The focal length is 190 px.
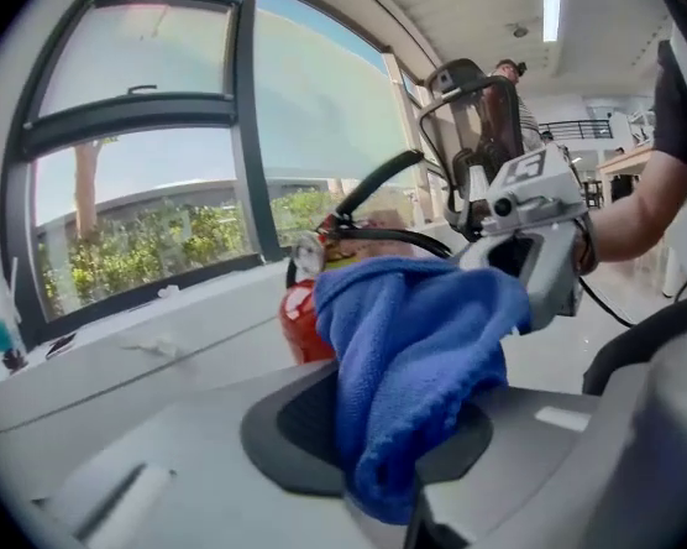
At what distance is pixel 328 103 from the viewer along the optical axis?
3.018 ft

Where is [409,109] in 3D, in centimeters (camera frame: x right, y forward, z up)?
(68.0, 152.3, 178.4)

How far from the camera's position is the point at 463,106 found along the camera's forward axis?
572 mm

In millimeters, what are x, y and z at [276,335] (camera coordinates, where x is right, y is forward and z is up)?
(-163, 431, -148)

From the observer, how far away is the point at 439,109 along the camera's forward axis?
2.151ft

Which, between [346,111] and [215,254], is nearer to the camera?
[215,254]

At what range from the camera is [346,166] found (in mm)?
1061

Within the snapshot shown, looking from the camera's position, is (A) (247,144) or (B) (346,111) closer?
(A) (247,144)

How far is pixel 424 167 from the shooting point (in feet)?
5.497

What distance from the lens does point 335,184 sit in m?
1.014

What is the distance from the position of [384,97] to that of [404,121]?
0.330 meters

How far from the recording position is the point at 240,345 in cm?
37.4

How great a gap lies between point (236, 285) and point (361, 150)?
1.205 meters

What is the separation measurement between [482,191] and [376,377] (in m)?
0.917

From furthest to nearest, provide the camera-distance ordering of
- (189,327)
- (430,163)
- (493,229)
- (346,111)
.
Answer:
(430,163) → (346,111) → (189,327) → (493,229)

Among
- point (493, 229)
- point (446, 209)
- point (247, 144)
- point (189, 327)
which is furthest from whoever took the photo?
point (446, 209)

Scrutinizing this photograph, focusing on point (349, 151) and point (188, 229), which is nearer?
point (188, 229)

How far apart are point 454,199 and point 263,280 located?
978 mm

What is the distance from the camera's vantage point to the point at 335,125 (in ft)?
3.199

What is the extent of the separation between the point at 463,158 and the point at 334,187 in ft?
2.273

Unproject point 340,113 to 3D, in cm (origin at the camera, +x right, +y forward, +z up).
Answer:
(-3.9, 99.0, 105.6)

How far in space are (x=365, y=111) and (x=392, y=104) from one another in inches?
22.93

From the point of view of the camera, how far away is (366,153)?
3.854ft
